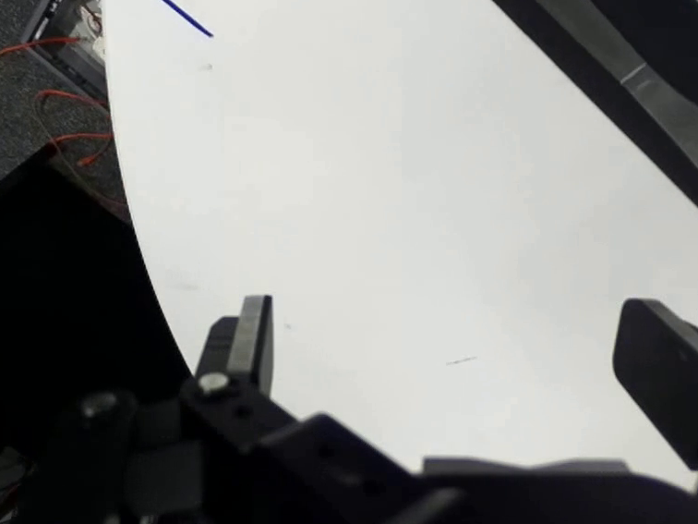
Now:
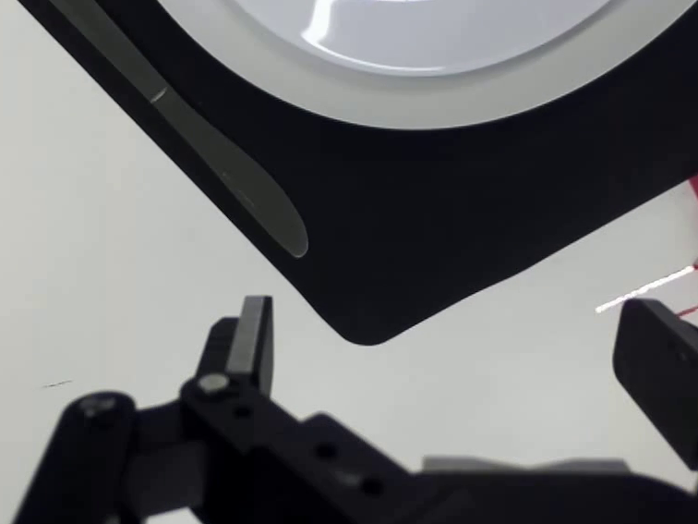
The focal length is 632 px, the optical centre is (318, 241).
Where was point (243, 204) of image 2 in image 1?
out of view
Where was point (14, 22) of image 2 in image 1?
[489, 26]
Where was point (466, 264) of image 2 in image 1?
out of view
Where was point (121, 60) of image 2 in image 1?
[598, 46]
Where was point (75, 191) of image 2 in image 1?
[518, 180]
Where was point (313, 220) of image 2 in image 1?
out of view
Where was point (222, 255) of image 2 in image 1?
[666, 228]
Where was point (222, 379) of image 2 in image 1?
on the gripper
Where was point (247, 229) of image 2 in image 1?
out of view
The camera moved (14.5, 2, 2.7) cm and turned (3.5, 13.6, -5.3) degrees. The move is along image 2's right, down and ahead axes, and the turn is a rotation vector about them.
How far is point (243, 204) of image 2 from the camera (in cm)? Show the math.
In image 1: out of view, so can't triangulate
Estimated depth ≈ 30.7 cm
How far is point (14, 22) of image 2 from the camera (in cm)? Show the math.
In image 1: (489, 26)
Lens distortion: small
With the camera's turn undone = (489, 26) rotated by (-3.5, -13.6, 5.3) degrees = (350, 84)
Disparity in x = 350 - 14 = 336 px
Pixels from centre = 350 - 318 = 32 px
Depth = (focal length × move right - pixels from centre × move ahead) / disparity = (632 × 14.5 - 32 × 2.7) / 336 = (9164 - 86.4) / 336 = 9077.6 / 336 = 27.0 cm
